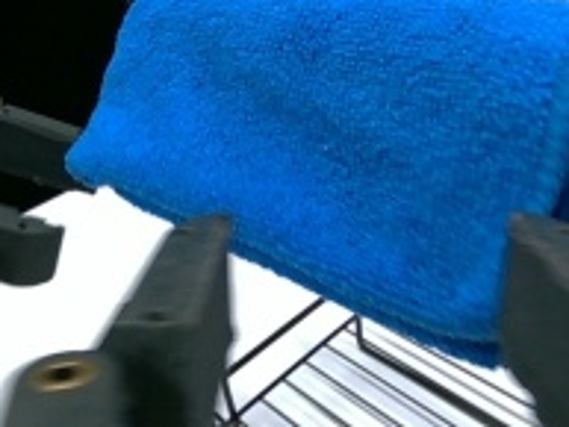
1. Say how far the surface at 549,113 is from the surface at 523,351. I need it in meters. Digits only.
0.057
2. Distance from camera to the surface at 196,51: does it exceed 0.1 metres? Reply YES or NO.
YES
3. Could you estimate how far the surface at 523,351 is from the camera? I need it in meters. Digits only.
0.097
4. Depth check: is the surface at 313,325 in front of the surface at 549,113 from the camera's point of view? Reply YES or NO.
NO
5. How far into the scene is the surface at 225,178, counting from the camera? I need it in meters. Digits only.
0.179
